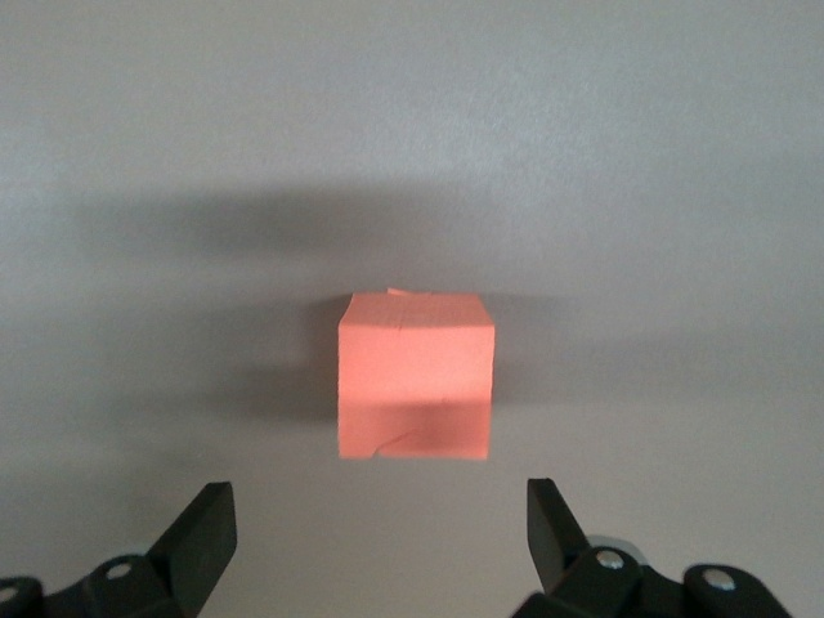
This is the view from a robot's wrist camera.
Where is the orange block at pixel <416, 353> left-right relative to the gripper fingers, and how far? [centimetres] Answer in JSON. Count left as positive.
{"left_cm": -1.2}
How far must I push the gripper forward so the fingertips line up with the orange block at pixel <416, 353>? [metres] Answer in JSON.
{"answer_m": 0.034}
